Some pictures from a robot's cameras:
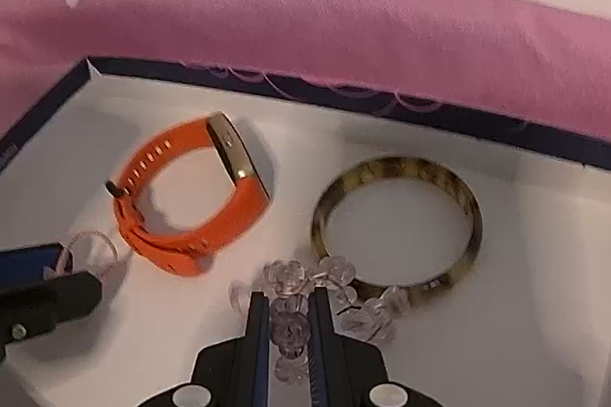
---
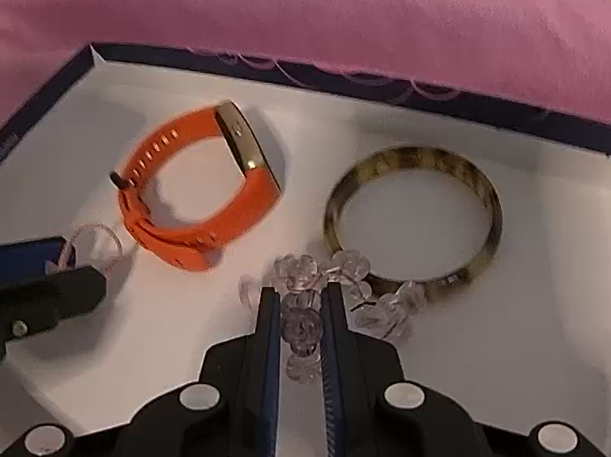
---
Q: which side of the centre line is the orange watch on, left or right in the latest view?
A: left
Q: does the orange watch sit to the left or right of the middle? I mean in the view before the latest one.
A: left
